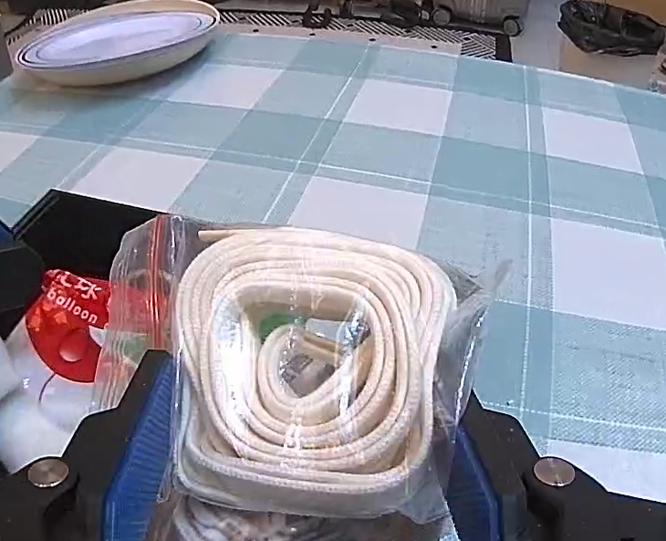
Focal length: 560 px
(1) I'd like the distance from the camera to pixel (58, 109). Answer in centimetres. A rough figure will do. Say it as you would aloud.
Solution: forty-two centimetres
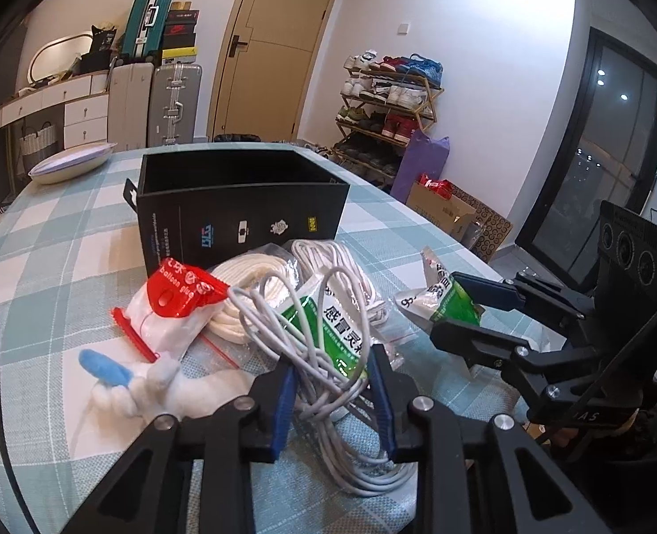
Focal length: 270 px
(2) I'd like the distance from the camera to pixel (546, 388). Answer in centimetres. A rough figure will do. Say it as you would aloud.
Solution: eight centimetres
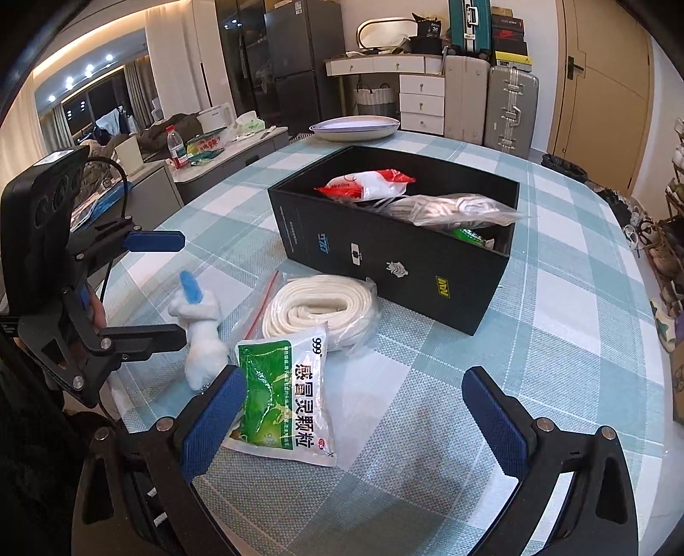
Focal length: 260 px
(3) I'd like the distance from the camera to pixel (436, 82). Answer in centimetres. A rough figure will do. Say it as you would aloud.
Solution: one hundred thirty-one centimetres
